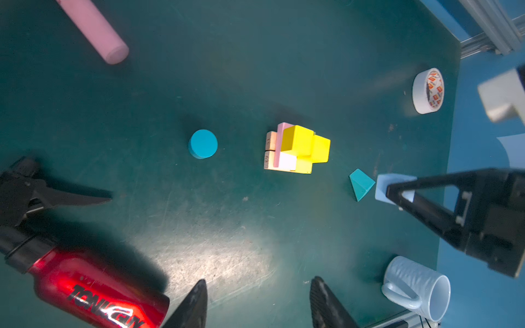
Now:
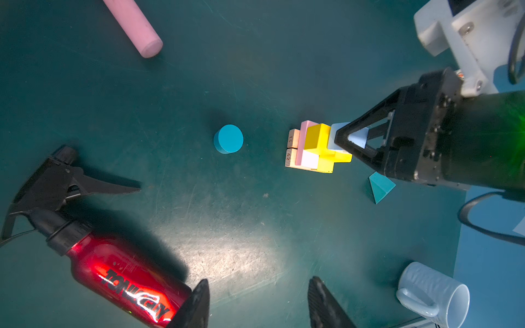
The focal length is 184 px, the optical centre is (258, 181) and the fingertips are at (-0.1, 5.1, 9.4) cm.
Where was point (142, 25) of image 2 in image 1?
[104, 31]
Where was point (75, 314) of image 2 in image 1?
out of view
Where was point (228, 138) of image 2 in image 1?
[201, 143]
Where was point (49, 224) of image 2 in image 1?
[7, 241]
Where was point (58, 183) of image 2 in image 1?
[18, 197]
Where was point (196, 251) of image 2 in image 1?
[175, 259]
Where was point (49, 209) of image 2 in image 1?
[7, 225]
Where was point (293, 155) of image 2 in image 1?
[271, 157]
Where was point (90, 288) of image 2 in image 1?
[55, 305]
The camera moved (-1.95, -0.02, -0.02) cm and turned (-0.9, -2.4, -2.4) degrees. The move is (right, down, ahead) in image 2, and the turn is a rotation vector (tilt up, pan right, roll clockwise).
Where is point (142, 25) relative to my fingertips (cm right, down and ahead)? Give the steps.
Same point in image 1: (104, 31)
Lens distortion: small
Without the rotation = (104, 31) rotated by (0.9, 2.4, 2.4) degrees = (121, 25)
Parallax in x = 121 - 142 = -21 px
Pixels from centre = 121 - 258 = -137 px
Depth = (focal length * move right - pixels from centre * move ahead) / parallax = (184 * (-1.95) - (-137) * (-0.02)) / (-21) = (-358.8 - 2.74) / (-21) = -361.54 / (-21) = 17.2 cm
Right of the camera: about -10.9 cm
Down from the camera: about -13.7 cm
Offset = (right, down, depth) - fingertips = (-10.9, -13.7, 17.2) - (-0.1, 5.1, 9.4) = (-10.8, -18.8, 7.8) cm
Between the fingers? no
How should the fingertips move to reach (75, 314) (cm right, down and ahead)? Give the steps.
Same point in image 1: out of view, so can't triangulate
Depth by eye: about 19.3 cm
Right of the camera: about -19.4 cm
Down from the camera: about 12.9 cm
Offset = (right, down, depth) - fingertips = (-19.4, 12.9, 19.3) - (-0.1, 5.1, 9.4) = (-19.3, 7.8, 9.9) cm
Between the fingers? no
